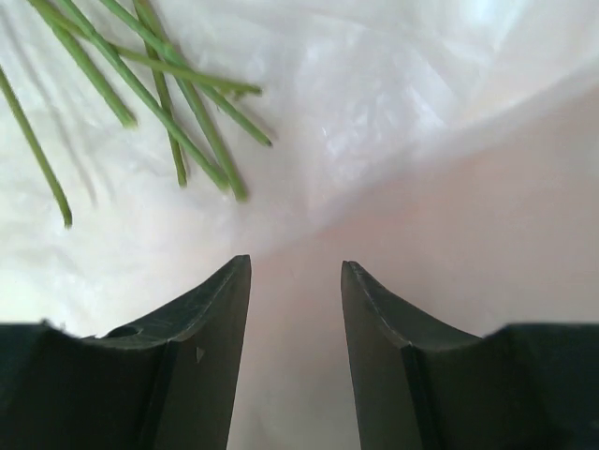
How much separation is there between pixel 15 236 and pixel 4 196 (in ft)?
0.079

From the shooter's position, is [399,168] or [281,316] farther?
[281,316]

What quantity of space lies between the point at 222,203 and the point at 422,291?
131mm

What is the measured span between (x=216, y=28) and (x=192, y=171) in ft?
0.231

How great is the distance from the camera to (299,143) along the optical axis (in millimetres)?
188

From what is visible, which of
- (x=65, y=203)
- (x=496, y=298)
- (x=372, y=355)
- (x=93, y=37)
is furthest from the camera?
(x=496, y=298)

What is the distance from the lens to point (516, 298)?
0.745ft

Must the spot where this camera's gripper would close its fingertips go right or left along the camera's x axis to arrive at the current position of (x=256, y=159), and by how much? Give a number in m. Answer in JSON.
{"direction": "left", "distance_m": 0.020}

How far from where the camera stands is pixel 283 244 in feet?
0.688

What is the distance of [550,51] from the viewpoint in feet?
0.553

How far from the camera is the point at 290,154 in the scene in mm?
191

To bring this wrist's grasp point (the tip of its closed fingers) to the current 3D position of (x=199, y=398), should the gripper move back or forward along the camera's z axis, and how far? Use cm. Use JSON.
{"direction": "back", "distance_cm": 7.1}

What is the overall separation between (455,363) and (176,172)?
0.588 feet

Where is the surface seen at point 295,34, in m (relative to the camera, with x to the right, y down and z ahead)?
(-0.003, -0.088, 0.169)

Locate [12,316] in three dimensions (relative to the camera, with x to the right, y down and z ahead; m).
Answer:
(-0.179, 0.057, 0.225)

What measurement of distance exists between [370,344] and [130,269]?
0.572ft

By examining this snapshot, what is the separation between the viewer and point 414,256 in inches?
8.46

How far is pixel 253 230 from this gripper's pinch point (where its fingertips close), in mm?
65

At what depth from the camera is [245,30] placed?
16.9 cm

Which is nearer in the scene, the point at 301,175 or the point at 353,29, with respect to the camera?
the point at 353,29

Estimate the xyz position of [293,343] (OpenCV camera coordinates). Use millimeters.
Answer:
(-5, 77, 238)

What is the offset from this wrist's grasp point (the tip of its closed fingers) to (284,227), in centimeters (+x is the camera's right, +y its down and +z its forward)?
(-0.6, -1.6, 5.7)

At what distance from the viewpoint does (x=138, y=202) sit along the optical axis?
203mm

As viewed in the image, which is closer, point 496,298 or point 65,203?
point 65,203

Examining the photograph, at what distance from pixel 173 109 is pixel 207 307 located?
0.417 feet

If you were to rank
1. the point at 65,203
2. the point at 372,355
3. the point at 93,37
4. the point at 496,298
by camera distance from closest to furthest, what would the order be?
the point at 372,355
the point at 93,37
the point at 65,203
the point at 496,298

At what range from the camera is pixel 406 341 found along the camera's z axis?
0.067 meters
